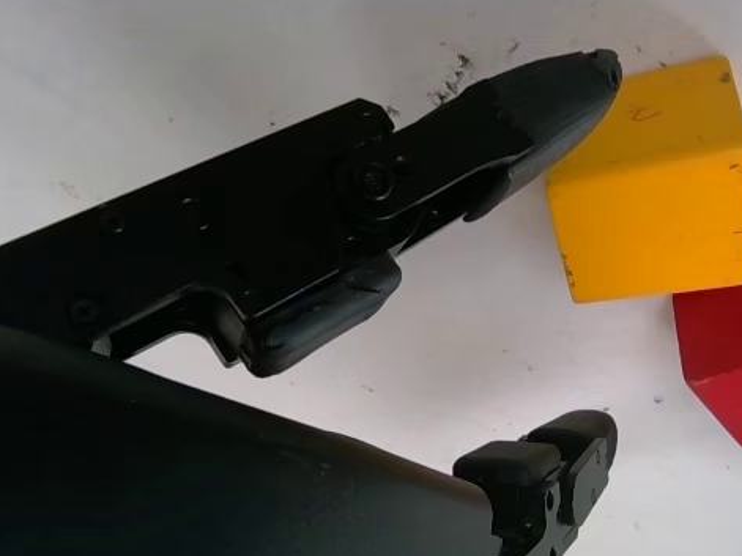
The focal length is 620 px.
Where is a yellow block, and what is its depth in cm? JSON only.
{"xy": [652, 181], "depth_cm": 15.2}
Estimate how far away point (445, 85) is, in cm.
18.9
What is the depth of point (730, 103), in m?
0.15
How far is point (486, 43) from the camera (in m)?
0.18
